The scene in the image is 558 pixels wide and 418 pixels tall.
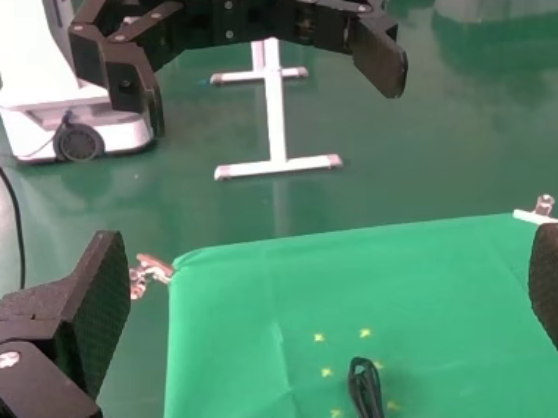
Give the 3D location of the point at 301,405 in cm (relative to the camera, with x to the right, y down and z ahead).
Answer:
(2.6, 22.0, 71.5)

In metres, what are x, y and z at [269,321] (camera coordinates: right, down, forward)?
(-0.012, 0.146, 0.828)

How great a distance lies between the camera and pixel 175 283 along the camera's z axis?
89.7 centimetres

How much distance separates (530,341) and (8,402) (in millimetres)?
783

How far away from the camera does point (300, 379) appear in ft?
2.45

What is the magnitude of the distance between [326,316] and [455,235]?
10.40 inches

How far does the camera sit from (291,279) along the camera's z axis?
897mm

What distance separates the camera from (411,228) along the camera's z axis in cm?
98.8

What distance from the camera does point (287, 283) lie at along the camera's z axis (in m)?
0.89

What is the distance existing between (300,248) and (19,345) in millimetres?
856

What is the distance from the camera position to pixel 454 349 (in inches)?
30.42

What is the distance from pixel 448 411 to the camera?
0.70 meters

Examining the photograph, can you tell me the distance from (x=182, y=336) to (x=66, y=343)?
71.6 centimetres

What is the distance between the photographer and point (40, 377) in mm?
96

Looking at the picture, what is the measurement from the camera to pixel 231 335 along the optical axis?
0.81 m

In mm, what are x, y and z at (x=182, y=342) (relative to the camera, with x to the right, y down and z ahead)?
(-120, 167, 803)

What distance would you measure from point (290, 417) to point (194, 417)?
0.10m
